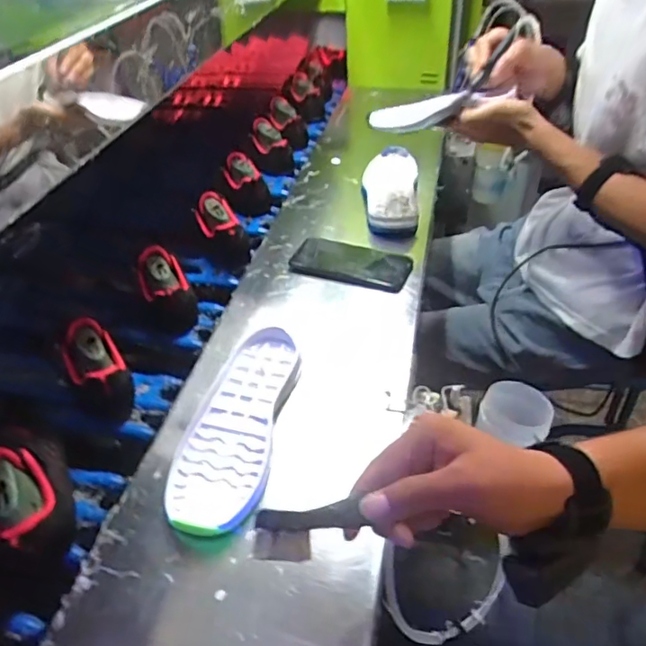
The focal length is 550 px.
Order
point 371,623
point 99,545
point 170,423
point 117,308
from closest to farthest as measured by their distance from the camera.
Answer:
point 371,623, point 99,545, point 170,423, point 117,308

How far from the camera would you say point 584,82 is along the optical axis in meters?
0.666

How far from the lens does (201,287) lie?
2.682 feet

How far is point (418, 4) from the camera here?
1.056 m

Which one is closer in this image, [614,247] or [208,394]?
[208,394]

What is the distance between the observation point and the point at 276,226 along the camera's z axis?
844 mm

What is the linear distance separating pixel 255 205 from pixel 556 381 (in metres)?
0.583

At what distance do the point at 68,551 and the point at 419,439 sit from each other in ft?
1.160

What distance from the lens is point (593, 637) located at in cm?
47.9

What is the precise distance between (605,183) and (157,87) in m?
1.011

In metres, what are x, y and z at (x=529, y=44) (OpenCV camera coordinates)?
(0.271, -0.365, 0.722)

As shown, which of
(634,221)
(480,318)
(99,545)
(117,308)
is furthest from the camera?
(480,318)

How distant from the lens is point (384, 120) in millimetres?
747

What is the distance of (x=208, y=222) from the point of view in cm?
79.0

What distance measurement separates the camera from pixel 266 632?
1.345 feet

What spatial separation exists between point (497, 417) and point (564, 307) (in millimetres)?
291

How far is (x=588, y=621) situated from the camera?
19.37 inches

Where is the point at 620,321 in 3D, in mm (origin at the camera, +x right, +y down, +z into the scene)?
(397, -2, 735)

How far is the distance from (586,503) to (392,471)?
12.2 cm

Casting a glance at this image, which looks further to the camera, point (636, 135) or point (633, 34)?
point (636, 135)

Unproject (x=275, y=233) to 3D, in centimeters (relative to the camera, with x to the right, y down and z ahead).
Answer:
(-7.1, -13.5, 83.2)

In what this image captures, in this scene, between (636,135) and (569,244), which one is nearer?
(636,135)

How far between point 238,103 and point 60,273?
683mm
